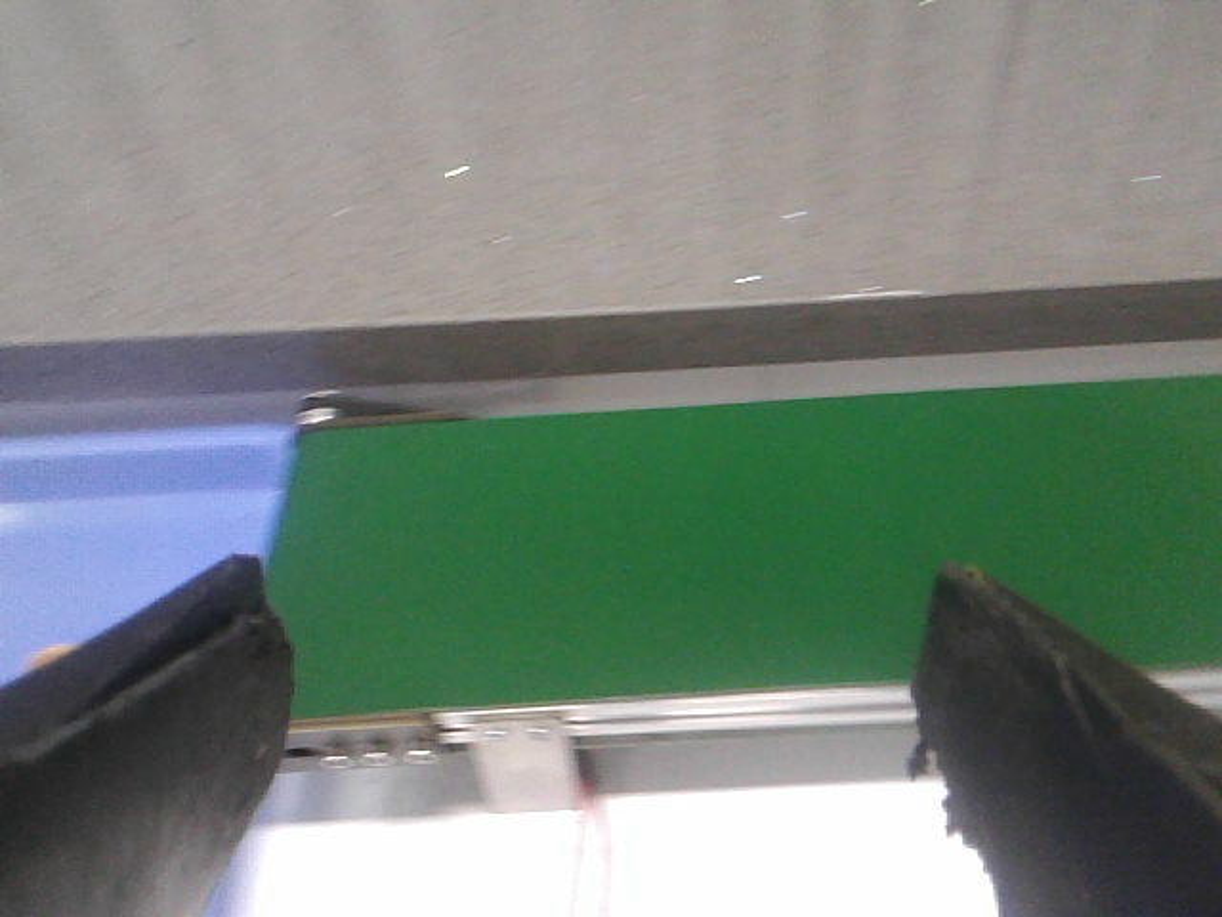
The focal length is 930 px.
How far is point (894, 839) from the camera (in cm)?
35.6
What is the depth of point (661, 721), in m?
0.327
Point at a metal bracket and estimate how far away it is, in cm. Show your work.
Pixel: (524, 755)
Endpoints: (476, 765), (575, 765)
Apparent size = 575 - 476 = 99 px
Actual size ~ 3.6 cm
Distance = focal length * actual size / apparent size = 930 * 3.6 / 99 = 33.8 cm
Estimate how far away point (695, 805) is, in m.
0.368
